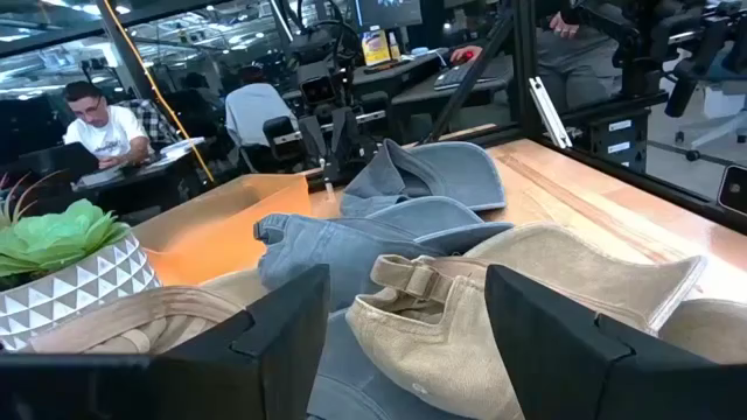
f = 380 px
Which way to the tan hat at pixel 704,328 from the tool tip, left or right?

right

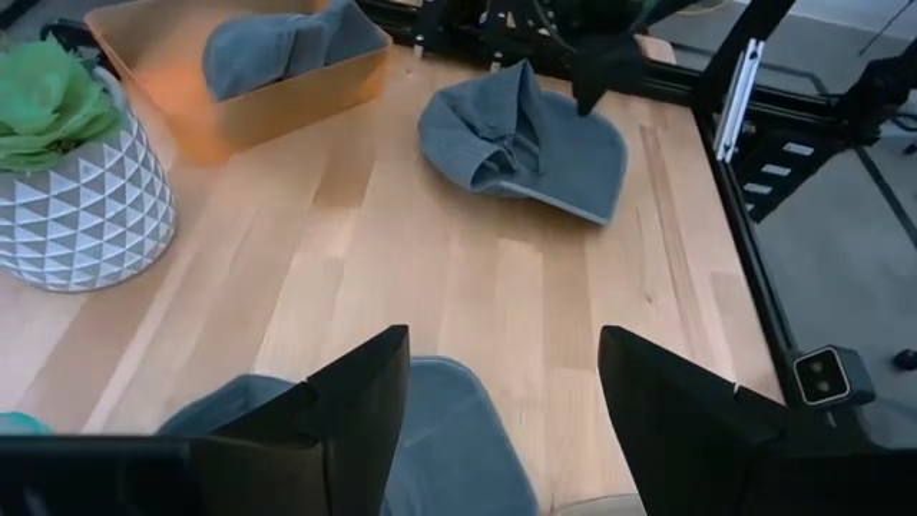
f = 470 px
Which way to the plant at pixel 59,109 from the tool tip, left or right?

left

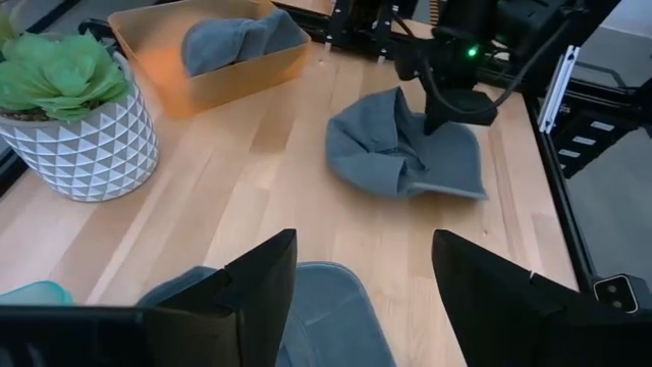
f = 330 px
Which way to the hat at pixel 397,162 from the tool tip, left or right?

right

